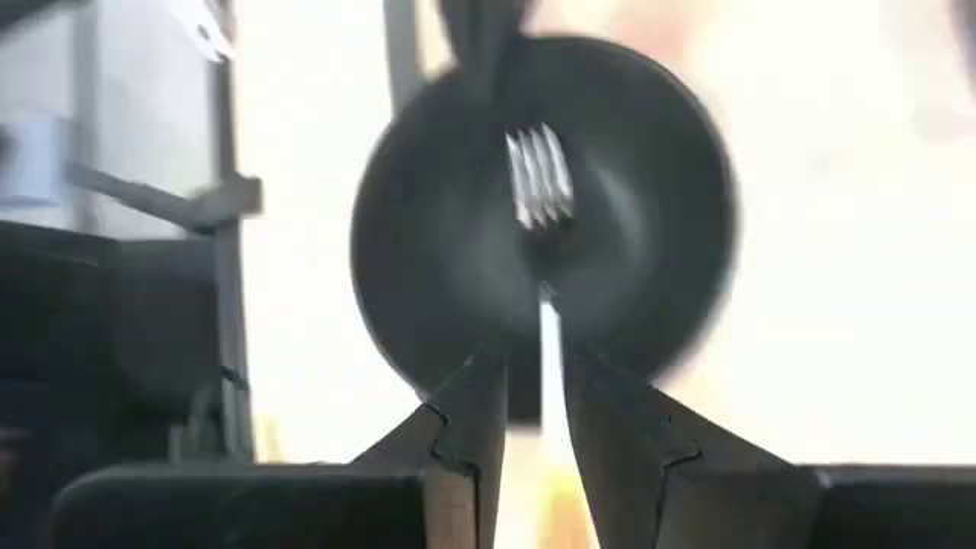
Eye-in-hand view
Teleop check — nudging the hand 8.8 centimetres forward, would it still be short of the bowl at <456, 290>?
yep
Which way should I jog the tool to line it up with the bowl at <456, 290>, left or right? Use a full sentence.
Relative to my fingers, the bowl at <456, 290> is on my left.
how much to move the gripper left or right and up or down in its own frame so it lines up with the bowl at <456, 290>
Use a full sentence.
Move the gripper 2.7 centimetres to the left and 3.4 centimetres down.
